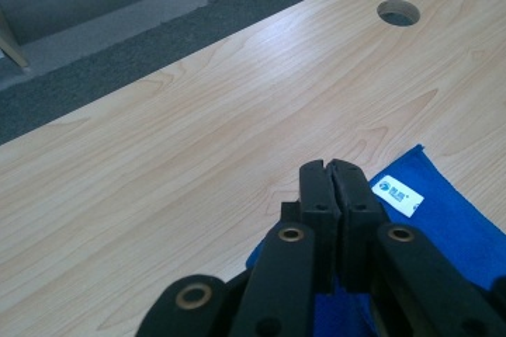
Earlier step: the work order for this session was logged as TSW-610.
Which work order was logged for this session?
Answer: TSW-610
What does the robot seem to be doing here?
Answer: It seems to be handling or reaching for a piece of blue fabric on a table.
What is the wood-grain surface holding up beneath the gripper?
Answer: A blue cloth
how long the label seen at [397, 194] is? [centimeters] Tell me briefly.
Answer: The span of the label seen at [397, 194] along its longest direction is 3.4 centimetres.
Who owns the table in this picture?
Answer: I can't tell from the photo who owns the table.
